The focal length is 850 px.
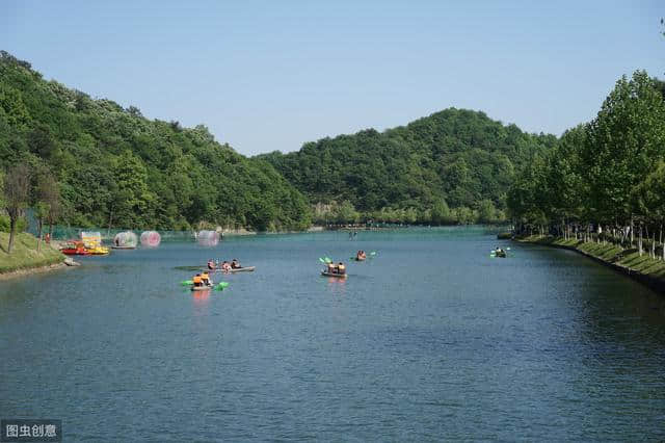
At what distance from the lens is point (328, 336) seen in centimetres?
5166

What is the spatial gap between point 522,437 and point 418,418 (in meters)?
4.24

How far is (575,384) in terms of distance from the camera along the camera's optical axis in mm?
37656

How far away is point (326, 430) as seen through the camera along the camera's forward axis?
31094 millimetres

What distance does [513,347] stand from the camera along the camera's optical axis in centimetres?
4691

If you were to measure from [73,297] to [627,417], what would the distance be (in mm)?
52039

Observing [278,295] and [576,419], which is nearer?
[576,419]

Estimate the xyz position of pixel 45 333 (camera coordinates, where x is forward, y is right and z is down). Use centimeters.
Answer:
(5250, -1767, 687)

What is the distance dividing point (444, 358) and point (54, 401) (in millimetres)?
19216

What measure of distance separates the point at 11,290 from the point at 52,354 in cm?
3358

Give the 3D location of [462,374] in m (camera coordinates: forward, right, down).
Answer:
(39.69, 6.06, 7.13)

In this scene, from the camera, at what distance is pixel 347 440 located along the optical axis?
29.9m

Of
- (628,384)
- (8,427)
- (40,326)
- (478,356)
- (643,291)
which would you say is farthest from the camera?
(643,291)

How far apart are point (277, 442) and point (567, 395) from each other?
43.1ft

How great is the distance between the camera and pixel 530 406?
3412cm

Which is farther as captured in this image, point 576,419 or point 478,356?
point 478,356

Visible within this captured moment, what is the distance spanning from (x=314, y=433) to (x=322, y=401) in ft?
14.1

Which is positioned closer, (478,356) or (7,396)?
(7,396)

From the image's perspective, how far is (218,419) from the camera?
32.5m

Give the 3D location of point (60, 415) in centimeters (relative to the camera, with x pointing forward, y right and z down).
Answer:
(3294, -1048, 748)

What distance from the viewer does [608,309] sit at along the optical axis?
62.6m

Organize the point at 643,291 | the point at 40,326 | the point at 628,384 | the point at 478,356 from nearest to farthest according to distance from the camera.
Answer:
the point at 628,384 → the point at 478,356 → the point at 40,326 → the point at 643,291

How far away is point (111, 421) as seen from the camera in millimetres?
32219
